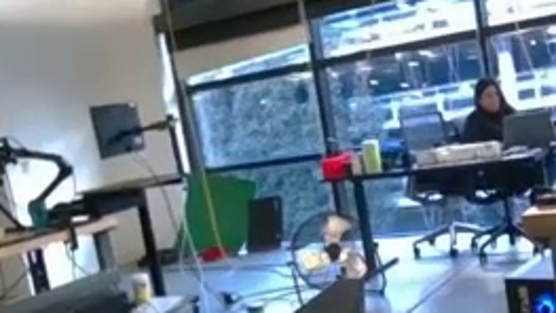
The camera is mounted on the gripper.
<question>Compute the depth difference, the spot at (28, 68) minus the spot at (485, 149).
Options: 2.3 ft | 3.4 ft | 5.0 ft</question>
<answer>2.3 ft</answer>
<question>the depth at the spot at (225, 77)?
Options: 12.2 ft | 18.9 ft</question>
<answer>18.9 ft</answer>
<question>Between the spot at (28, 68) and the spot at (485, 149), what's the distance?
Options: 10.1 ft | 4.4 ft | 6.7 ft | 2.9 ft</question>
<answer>10.1 ft</answer>
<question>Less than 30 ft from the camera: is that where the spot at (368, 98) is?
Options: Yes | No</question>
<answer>Yes</answer>
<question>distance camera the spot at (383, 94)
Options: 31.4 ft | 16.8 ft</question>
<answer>16.8 ft</answer>
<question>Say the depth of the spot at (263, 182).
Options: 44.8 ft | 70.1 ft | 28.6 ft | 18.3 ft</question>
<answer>18.3 ft</answer>
